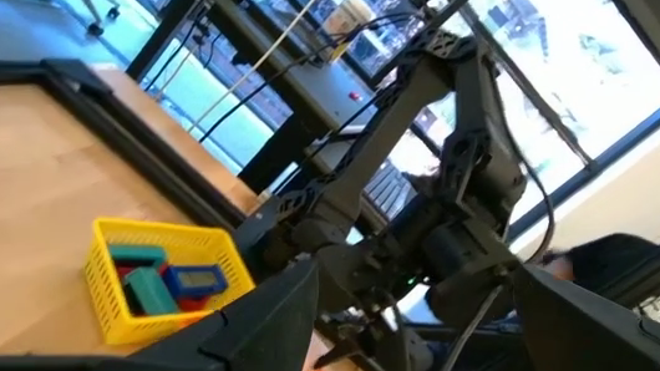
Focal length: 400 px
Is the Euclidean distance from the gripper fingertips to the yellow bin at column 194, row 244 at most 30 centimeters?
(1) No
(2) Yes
1

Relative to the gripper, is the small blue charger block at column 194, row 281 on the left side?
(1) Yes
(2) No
1

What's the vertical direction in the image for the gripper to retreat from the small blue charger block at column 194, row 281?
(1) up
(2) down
1

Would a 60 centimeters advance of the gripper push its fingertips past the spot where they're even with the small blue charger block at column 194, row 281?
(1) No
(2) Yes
2

